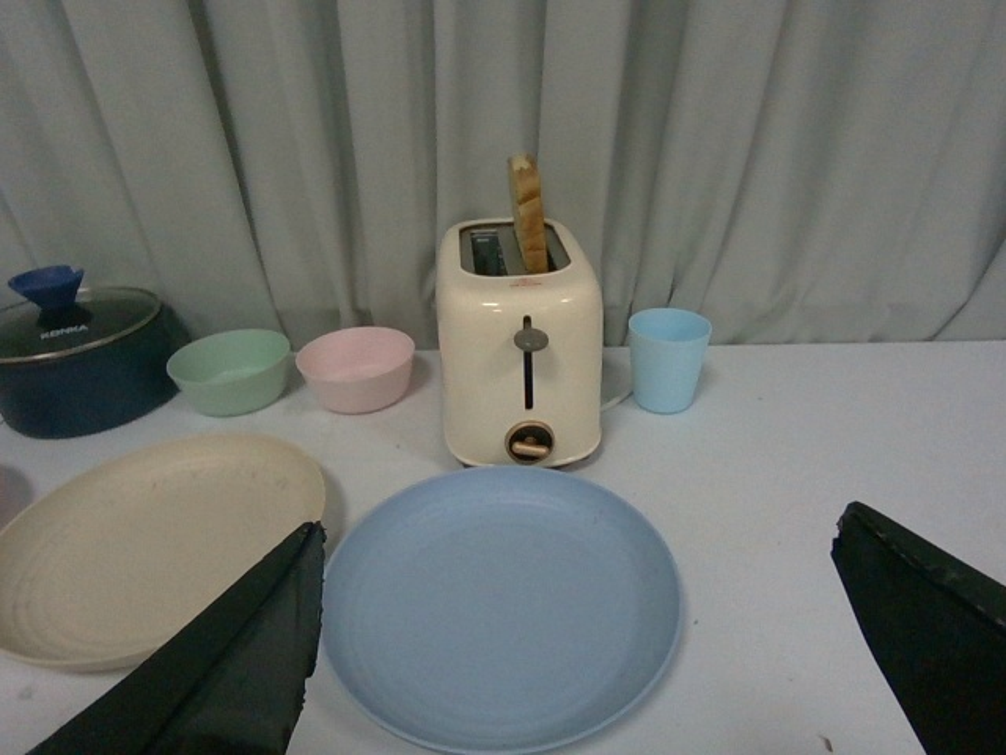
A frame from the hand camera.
Input: Which side should I shove the beige plate at (120, 557) from, right or left, so it slides out of the frame across the closer side edge?
Output: Right
Input: Going by the picture, should the small green bowl at (231, 389) be shifted right or left to make it less off-centre?
Output: Right
Input: To tow the beige plate at (120, 557) further from the centre of the photo, which side of it should the rope be tied to, right or left?
Output: Left
